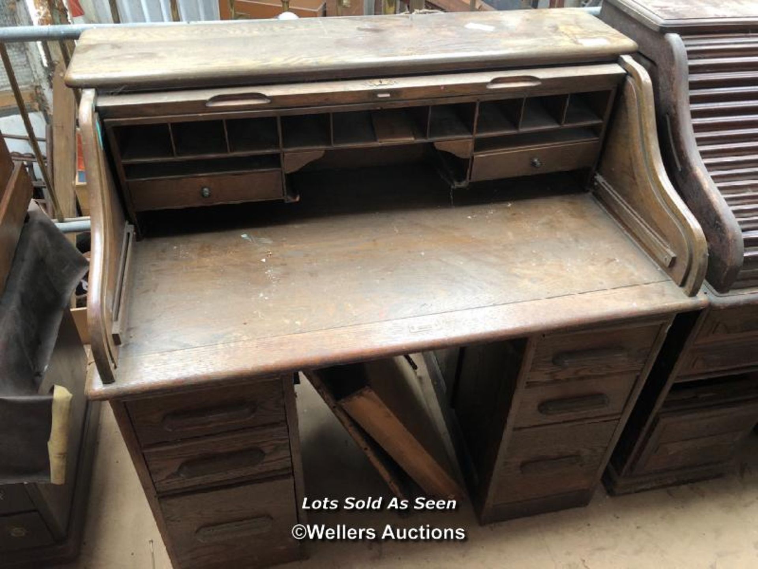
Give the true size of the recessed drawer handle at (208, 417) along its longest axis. 0.20 meters.
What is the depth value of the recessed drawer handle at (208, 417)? 1.86 meters.
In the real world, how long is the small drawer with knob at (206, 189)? 0.34 meters.
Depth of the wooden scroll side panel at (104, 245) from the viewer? 1.77 meters.
